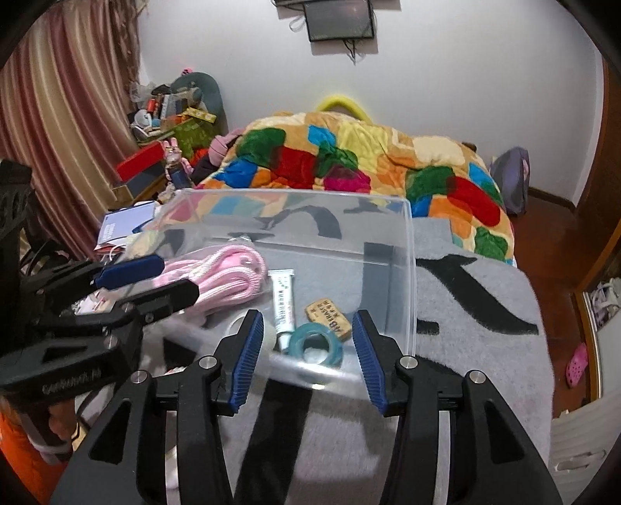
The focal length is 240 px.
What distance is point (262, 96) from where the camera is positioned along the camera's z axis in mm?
1416

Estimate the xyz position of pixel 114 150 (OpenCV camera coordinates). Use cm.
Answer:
(-138.6, -78.0, 120.1)

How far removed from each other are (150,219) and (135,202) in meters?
0.366

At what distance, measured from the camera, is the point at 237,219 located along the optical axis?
10.79 inches

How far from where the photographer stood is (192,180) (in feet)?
3.248

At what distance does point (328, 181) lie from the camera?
0.676 metres

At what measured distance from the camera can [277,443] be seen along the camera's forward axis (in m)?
0.137

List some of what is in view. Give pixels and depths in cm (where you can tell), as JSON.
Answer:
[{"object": "pink rope", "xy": [229, 276]}, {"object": "small tube", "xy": [283, 305], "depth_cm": 20.7}, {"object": "clear plastic box", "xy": [407, 249]}, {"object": "brown eraser", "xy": [328, 316], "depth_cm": 19.5}, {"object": "pink slipper", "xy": [578, 359]}, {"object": "blue tape roll", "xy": [316, 344], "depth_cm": 18.0}]

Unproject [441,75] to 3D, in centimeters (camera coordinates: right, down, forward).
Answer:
(85.2, -113.1, 97.3)

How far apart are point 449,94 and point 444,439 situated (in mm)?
1711

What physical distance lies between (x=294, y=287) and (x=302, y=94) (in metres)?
1.606

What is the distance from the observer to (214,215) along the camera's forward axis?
278mm

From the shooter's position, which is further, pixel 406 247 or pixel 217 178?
pixel 217 178

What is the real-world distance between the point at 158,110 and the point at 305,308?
200.0 cm

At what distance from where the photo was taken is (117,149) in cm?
122.0

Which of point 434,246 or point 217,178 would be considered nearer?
point 434,246

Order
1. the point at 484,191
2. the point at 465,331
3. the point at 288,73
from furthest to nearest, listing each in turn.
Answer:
the point at 288,73
the point at 484,191
the point at 465,331

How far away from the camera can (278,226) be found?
0.264 meters
